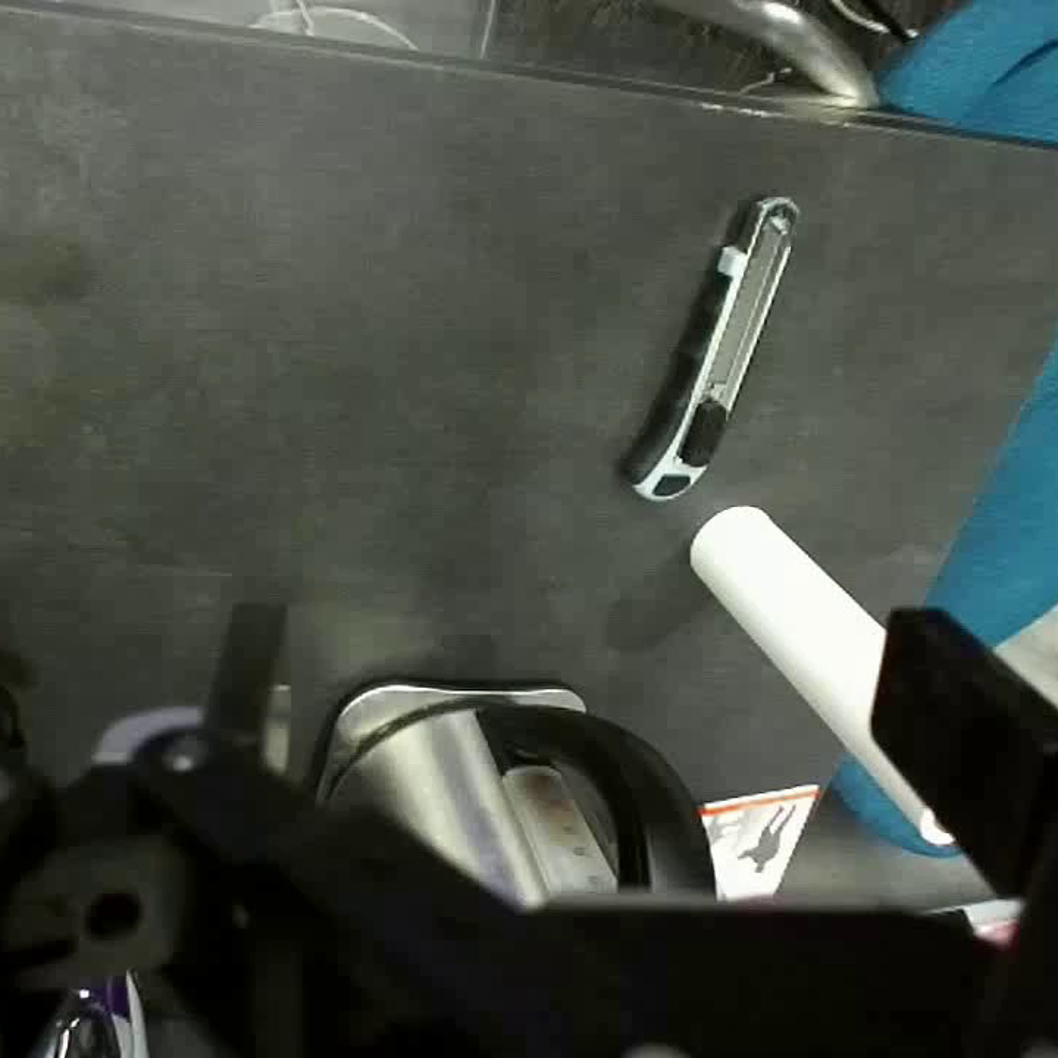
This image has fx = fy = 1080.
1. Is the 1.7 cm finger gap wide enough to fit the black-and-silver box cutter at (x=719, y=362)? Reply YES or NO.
NO
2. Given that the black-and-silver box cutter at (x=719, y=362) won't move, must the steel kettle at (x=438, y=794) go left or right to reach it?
right
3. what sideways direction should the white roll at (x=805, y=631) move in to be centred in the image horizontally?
left
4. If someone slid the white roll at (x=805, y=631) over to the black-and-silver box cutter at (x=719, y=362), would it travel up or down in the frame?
up
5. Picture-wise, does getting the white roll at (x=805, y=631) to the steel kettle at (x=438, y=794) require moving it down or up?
down
